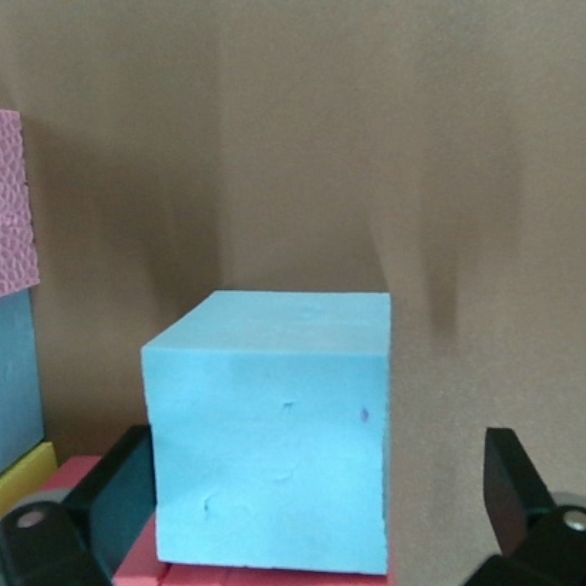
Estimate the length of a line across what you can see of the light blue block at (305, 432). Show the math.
Actual size ~ 5.8 cm
Opposite edges: (153, 431), (389, 434)
Size in the image = sqrt((389 - 153)**2 + (434 - 431)**2) = 236 px
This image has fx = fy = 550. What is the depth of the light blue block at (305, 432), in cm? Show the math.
Distance from the camera = focal length * actual size / size in the image = 550 * 5.8 / 236 = 13.5 cm
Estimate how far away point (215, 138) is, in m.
0.18
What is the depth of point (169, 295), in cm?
19.0
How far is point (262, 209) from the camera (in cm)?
18.2
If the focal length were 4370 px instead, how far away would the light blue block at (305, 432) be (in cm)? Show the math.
Distance from the camera = focal length * actual size / size in the image = 4370 * 5.8 / 236 = 107.4 cm
